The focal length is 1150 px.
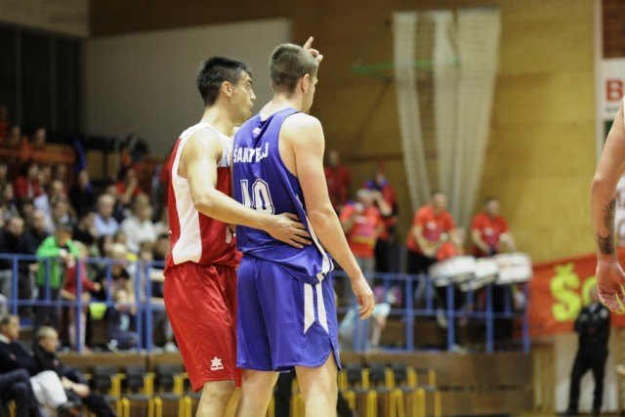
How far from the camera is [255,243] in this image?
5305 millimetres

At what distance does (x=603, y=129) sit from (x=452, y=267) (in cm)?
386

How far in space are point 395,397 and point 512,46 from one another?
7.50 metres

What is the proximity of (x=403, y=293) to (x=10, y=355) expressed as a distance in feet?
27.4

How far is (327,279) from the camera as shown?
5.31 metres

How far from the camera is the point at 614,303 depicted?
392 centimetres

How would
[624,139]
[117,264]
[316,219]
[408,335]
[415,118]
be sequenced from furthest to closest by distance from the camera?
[415,118], [408,335], [117,264], [316,219], [624,139]

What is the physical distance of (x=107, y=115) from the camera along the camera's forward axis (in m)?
22.6

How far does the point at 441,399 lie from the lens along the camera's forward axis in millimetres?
16234

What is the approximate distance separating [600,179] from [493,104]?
53.4ft

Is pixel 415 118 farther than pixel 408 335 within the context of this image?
Yes

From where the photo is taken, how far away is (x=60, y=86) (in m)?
22.6

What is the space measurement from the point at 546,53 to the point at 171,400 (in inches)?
389

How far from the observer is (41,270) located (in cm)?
1271

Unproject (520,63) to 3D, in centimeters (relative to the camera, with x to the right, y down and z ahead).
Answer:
(352, -245, 1956)

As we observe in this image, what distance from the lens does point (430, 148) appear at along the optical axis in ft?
62.6

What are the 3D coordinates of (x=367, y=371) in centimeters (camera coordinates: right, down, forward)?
(70, 206, 1453)

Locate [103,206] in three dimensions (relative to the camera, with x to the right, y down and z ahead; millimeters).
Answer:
(-2862, -27, 15750)

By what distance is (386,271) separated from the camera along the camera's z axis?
18203mm

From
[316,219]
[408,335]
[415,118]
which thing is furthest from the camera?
[415,118]

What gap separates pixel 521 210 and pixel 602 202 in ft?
52.4

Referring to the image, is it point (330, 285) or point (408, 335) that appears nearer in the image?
point (330, 285)
